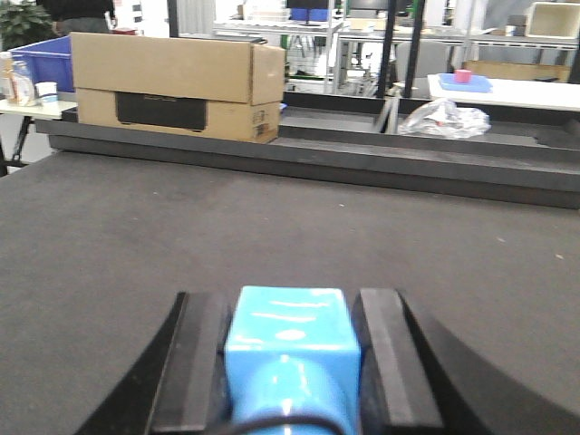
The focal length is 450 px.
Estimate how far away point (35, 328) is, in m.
0.593
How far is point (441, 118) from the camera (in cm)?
167.7
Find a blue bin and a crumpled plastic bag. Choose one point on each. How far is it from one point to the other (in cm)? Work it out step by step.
Blue bin: pixel (41, 56), depth ≈ 172.8 cm
Crumpled plastic bag: pixel (439, 118), depth ≈ 168.4 cm
Offset across the image ≈ 153.1 cm
Depth offset = 172.8 − 168.4 = 4.4 cm
Distance = √(offset across the image² + depth offset²) = √(153.1² + 4.4²) = 153.2 cm
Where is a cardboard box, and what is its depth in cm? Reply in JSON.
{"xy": [172, 86], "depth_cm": 105.9}
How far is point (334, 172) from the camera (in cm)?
103.0
